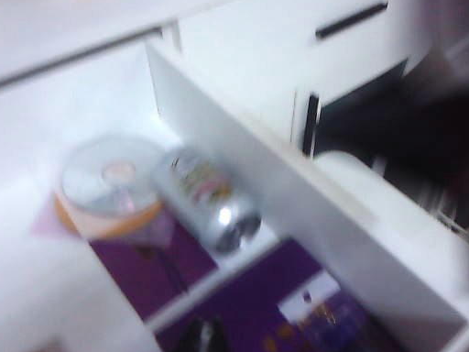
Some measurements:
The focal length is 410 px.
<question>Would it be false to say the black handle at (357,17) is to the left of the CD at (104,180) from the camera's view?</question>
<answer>Yes.</answer>
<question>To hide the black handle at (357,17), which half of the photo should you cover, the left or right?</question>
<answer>Right.</answer>
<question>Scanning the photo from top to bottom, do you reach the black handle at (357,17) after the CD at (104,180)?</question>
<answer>No.</answer>
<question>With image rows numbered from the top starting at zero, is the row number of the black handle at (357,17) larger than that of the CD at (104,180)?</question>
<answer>No.</answer>
